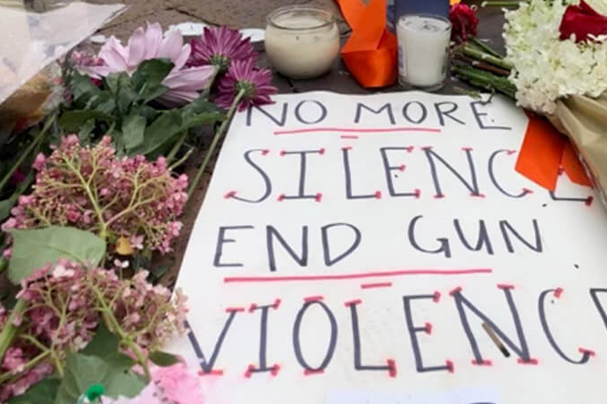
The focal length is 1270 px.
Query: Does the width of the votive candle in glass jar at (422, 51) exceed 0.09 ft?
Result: yes
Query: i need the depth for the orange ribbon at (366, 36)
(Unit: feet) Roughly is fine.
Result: That's 4 ft.
